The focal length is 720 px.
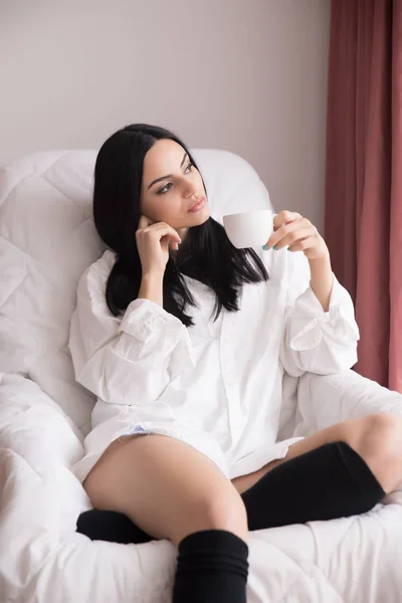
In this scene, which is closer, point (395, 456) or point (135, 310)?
point (395, 456)

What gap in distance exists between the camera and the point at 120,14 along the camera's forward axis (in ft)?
7.43

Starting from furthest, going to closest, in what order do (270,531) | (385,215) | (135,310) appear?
1. (385,215)
2. (135,310)
3. (270,531)

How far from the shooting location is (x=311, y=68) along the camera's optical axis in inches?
93.3

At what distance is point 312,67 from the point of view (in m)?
2.37

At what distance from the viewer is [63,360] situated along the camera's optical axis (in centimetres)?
162

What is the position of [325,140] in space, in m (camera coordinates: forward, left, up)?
(2.42, -0.42, 0.54)

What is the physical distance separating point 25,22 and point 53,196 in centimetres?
77

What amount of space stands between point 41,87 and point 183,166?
0.89m

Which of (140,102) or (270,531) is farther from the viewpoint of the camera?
(140,102)

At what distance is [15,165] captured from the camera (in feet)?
5.99

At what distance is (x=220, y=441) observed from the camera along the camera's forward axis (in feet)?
4.94

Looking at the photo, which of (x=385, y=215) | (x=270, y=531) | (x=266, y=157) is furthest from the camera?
(x=266, y=157)

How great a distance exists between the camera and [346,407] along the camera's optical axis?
1.48 metres

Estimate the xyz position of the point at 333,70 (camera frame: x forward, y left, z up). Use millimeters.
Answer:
(2260, -416, 726)

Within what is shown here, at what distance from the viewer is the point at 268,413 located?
63.3 inches

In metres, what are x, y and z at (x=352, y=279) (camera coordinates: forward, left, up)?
(2.21, -0.47, 0.07)

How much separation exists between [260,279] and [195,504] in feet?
2.36

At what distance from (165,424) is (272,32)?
150 cm

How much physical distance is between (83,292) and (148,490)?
55cm

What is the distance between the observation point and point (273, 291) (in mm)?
1696

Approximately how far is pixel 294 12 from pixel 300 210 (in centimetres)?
64
